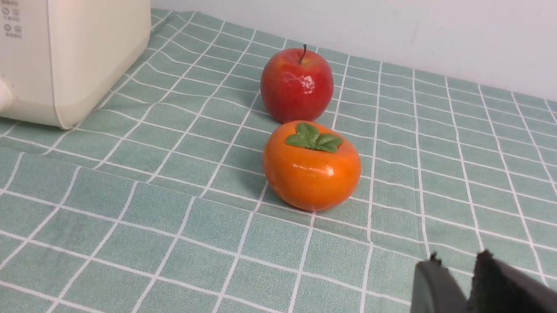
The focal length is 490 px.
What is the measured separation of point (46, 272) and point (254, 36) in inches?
20.19

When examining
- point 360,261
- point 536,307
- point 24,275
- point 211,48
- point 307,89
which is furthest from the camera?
point 211,48

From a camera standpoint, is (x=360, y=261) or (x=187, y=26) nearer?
(x=360, y=261)

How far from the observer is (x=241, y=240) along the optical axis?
0.372 meters

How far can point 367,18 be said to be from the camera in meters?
0.729

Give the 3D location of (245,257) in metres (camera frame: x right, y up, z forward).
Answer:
(-0.024, -0.075, 0.362)

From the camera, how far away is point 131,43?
1.774 feet

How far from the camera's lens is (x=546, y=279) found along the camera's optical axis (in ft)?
1.325

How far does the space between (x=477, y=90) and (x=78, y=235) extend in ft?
1.910

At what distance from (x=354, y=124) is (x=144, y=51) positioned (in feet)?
0.927

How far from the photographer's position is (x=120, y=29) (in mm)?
499

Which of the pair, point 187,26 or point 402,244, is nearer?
point 402,244

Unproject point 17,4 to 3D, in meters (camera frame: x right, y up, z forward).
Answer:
(-0.196, 0.114, 0.372)

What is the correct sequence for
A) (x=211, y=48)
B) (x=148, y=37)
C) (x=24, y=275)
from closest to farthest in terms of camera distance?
(x=24, y=275) < (x=148, y=37) < (x=211, y=48)

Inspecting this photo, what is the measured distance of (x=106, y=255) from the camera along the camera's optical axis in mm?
343

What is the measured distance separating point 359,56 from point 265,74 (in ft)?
0.913

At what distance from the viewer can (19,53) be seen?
0.392m

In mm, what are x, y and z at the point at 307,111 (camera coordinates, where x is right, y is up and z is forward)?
(31, 47, 522)

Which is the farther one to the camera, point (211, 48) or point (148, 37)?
point (211, 48)

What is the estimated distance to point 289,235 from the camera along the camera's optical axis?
0.381 meters

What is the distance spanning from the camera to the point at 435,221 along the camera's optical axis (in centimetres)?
44.6

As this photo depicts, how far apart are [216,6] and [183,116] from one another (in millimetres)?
307

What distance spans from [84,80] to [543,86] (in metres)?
0.628
